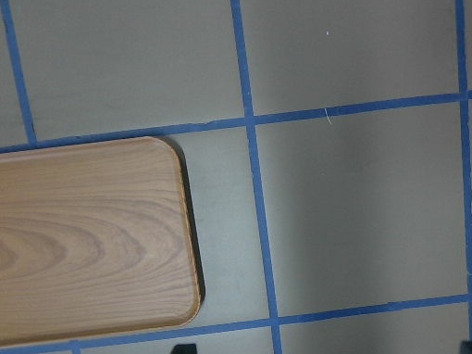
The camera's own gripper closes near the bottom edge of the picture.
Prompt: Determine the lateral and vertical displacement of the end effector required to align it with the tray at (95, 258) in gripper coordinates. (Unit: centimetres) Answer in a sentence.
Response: Aligning the claw with the tray at (95, 258) in the gripper frame takes 24.1 centimetres left and 4.7 centimetres down.

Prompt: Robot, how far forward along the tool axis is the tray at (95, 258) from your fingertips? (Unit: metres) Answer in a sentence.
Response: The forward distance from the fingertips along the tool axis to the tray at (95, 258) is 0.334 metres.

